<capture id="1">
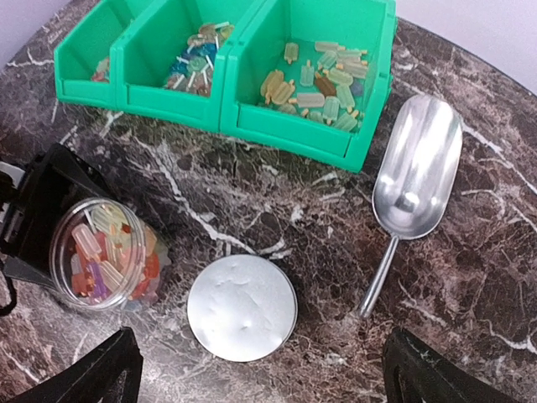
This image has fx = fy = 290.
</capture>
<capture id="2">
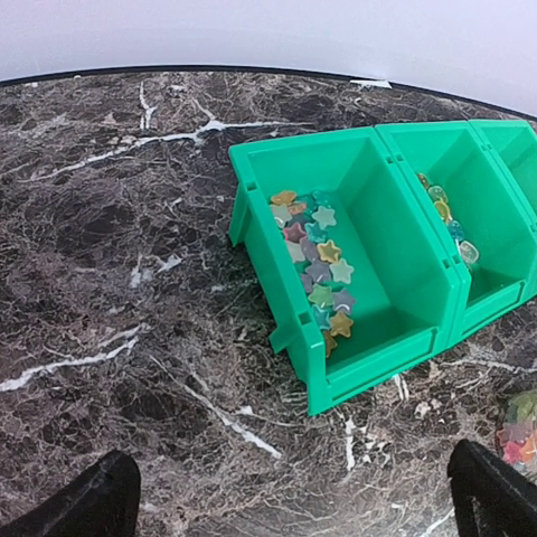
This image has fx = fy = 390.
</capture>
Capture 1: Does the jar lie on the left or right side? left
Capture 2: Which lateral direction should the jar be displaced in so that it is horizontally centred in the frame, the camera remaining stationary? left
